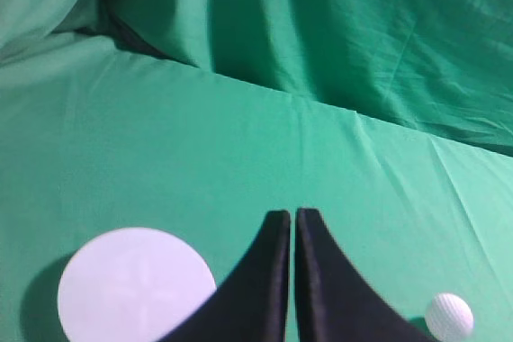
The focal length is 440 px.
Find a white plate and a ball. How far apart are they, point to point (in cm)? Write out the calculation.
White plate: at (135, 281), depth ≈ 34.5 cm
Ball: at (448, 317), depth ≈ 37.7 cm
Offset in the image plane ≈ 25.7 cm
Depth offset = 37.7 - 34.5 = 3.2 cm
Total distance = √(offset in the image plane² + depth offset²) = √(25.7² + 3.2²) = 25.9 cm
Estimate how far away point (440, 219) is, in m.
0.55
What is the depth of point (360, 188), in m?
0.55
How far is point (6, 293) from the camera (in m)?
0.32
